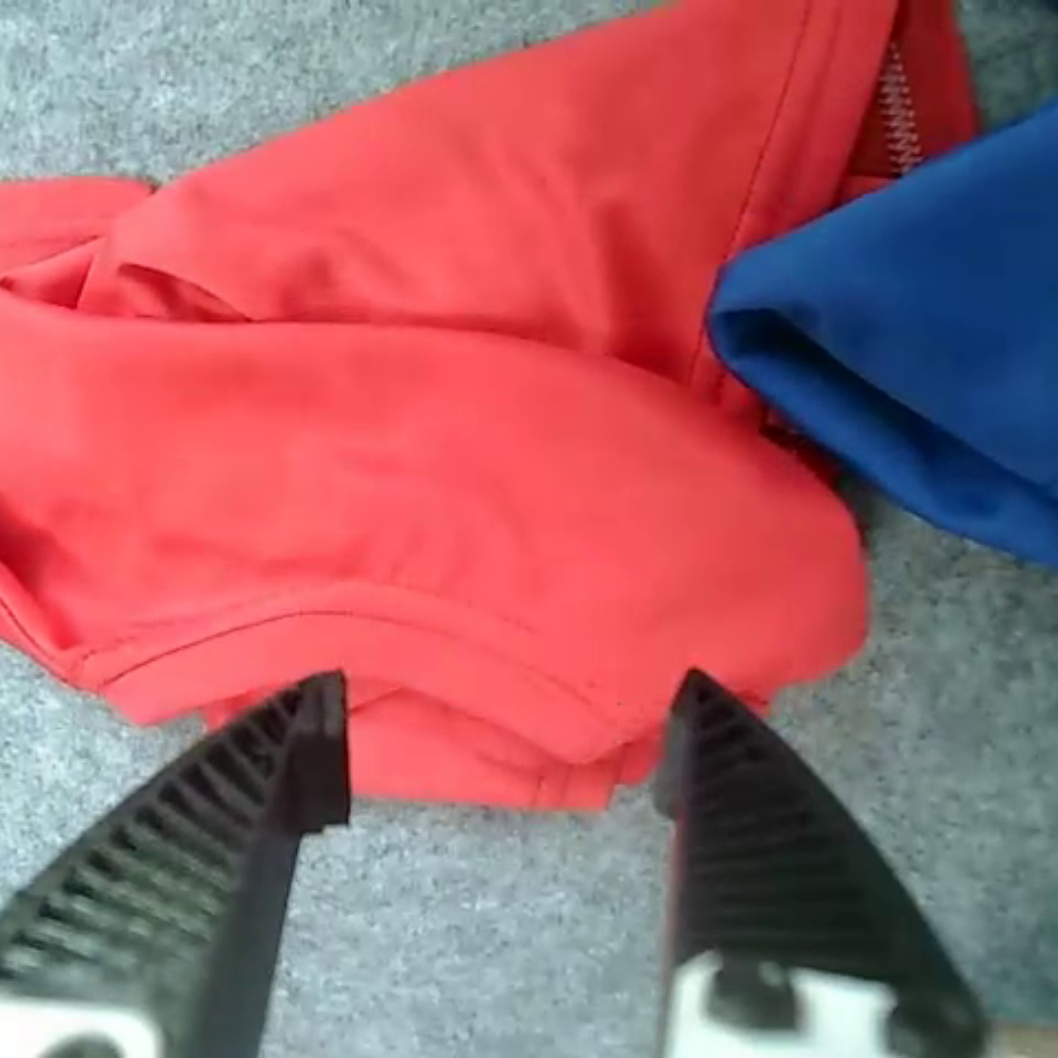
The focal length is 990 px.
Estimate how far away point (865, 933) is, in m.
0.083
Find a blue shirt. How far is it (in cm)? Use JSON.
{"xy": [957, 307], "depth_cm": 17.5}
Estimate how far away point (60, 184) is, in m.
0.259
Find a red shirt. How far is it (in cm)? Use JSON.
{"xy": [428, 439], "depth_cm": 21.8}
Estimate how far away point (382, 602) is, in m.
0.230
